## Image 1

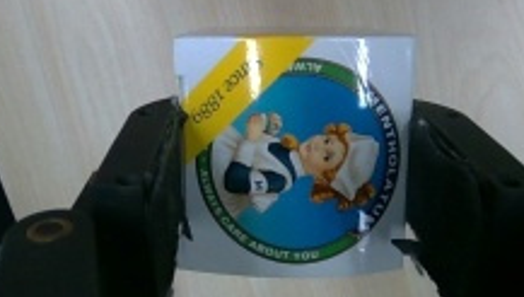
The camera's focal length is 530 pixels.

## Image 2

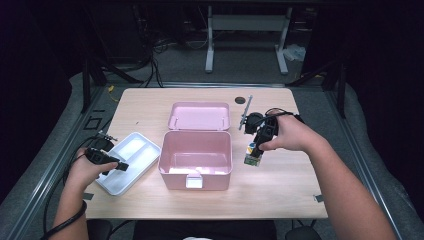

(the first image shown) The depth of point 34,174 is 10.6 in.
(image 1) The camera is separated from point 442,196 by 3.3 in.
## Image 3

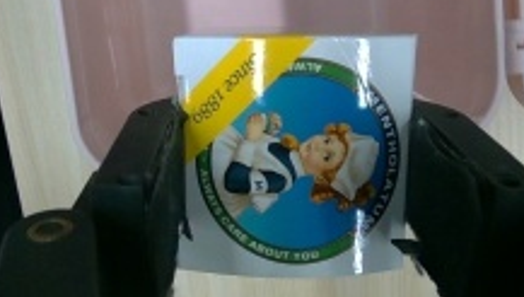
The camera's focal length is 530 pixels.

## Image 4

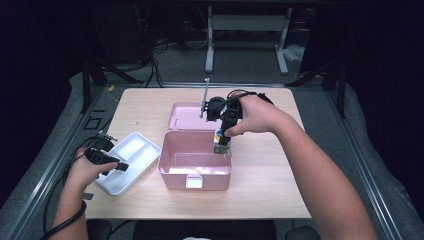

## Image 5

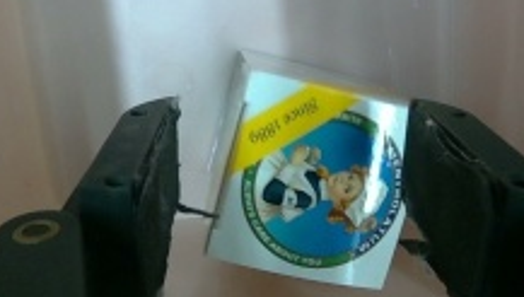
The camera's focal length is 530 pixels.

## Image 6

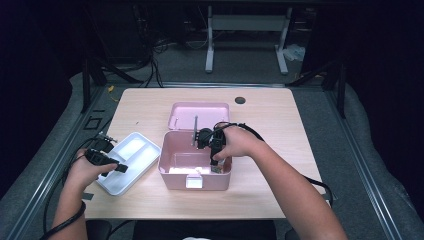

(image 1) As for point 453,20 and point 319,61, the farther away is point 453,20.
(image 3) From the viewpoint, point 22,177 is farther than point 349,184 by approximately 8.7 in.
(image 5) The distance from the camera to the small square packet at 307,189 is 4.8 in.
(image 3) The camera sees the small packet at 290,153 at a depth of 3.8 in.
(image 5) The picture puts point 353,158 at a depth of 4.5 in.
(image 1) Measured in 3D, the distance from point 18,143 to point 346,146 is 8.6 in.
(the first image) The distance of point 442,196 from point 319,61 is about 1.2 in.
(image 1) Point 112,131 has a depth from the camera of 10.4 in.
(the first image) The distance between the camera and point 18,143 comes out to 10.4 in.
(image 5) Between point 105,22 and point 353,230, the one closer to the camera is point 353,230.
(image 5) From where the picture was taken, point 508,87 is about 7.2 in away.
